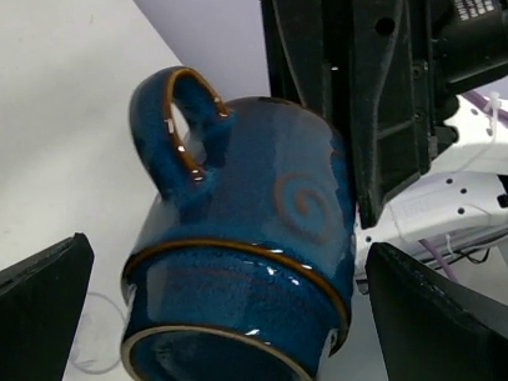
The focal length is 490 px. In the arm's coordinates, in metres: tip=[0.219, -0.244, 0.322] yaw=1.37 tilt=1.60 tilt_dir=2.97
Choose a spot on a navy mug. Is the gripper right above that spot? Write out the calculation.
Navy mug: pixel (239, 279)
Going straight down, the gripper lands at: (227, 249)
Offset right in the image ~ -0.018 m (as if seen from straight overhead; perspective puts the point's pixel right of the landing spot)
Offset up in the image ~ -0.028 m
Image right, in the arm's axes = (cos(yaw), sin(yaw)) = (cos(1.37), sin(1.37)) = (0.199, 0.980)
Image up, in the arm's axes = (-sin(yaw), cos(yaw)) = (-0.980, 0.199)
Move = offset right * image right + offset up * image up = -0.018 * (0.199, 0.980) + (-0.028) * (-0.980, 0.199) = (0.024, -0.023) m
New position = tip + move = (0.219, -0.244) + (0.024, -0.023) = (0.243, -0.267) m
Length of the move = sqrt(0.024**2 + (-0.023)**2) = 0.033 m
Lined up (within 0.02 m)? 0.033 >= 0.02, so no
